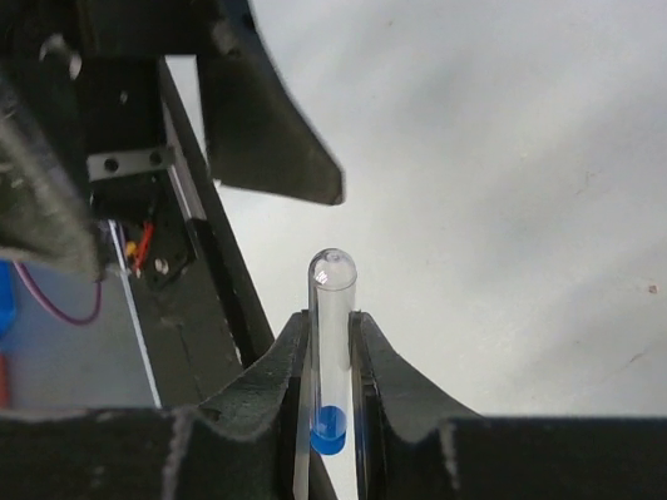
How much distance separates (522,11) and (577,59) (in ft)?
0.169

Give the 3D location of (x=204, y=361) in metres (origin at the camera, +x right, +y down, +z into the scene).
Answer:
(-0.118, 0.103, 0.447)

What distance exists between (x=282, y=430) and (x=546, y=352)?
0.805 feet

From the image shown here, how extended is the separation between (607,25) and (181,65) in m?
0.420

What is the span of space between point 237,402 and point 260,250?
351 mm

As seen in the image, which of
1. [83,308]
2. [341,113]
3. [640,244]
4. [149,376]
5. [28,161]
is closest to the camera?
[28,161]

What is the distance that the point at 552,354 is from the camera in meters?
0.276

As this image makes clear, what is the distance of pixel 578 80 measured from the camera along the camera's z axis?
28.6cm

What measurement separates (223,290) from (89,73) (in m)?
0.284

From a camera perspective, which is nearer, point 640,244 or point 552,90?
point 640,244

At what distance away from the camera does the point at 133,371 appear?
1.694 ft

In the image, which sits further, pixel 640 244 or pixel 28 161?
pixel 640 244

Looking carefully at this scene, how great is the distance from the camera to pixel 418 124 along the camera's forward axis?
34.8cm

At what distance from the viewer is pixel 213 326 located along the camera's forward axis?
447 millimetres

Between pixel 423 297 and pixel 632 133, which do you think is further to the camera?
pixel 423 297

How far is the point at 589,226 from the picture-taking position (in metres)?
0.273

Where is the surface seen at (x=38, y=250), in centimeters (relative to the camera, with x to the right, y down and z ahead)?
(-7.3, 0.0, 12.0)

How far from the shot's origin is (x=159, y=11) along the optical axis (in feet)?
0.625

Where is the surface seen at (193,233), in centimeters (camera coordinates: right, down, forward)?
(-13.7, -1.6, 48.1)

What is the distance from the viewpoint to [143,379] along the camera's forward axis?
19.83 inches

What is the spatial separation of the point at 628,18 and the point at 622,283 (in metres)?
0.149

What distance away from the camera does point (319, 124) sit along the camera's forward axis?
404 millimetres

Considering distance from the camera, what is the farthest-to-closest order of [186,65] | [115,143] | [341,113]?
1. [186,65]
2. [341,113]
3. [115,143]
